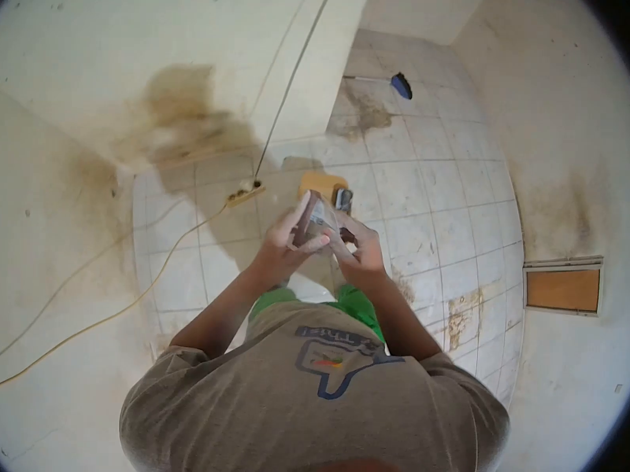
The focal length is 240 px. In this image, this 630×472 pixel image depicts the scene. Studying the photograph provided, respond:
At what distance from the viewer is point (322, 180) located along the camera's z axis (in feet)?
3.86

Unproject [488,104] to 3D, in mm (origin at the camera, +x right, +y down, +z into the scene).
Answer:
(1797, -1306, 1707)

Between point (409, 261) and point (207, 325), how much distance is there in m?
1.38

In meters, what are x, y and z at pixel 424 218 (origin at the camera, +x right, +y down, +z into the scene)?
(0.763, -0.115, 1.569)

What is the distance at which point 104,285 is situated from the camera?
87.9 centimetres

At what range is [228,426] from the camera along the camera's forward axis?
15.8 cm

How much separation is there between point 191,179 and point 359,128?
3.852ft

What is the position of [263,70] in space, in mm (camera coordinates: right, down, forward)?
(-196, -680, 804)

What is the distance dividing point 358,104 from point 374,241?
1.56 m

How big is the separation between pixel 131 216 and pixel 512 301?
308.1cm

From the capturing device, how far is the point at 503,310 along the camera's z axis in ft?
5.10

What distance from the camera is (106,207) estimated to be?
1025mm

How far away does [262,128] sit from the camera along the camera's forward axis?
1.24 meters

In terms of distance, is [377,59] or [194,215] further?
[377,59]

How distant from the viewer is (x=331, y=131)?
155.4 cm

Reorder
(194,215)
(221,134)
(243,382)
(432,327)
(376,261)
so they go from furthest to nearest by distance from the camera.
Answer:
(432,327)
(194,215)
(221,134)
(376,261)
(243,382)

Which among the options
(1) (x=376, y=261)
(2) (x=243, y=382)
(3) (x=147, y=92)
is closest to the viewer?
(2) (x=243, y=382)

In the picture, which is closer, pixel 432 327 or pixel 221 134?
pixel 221 134

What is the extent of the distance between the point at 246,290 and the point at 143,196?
141.8 centimetres

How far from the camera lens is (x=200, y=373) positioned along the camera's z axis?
9.07 inches

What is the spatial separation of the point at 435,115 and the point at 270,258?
194.3cm

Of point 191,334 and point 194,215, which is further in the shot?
point 194,215

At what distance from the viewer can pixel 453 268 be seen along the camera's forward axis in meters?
1.54
